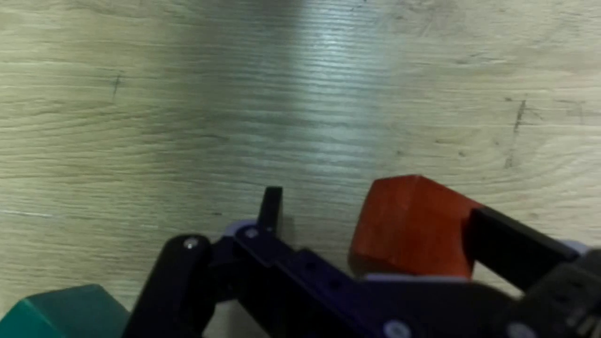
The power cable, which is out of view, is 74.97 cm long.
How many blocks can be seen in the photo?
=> Two
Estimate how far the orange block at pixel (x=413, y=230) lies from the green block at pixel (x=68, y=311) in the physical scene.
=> 0.144 meters
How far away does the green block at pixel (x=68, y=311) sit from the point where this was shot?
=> 0.140 meters
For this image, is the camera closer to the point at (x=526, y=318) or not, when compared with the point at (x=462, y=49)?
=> yes
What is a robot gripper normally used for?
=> It is used for grasping, holding and moving objects.
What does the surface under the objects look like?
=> It is a light surface with a wood grain pattern.
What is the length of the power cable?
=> 74.97 cm
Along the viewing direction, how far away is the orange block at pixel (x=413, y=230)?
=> 0.142 meters
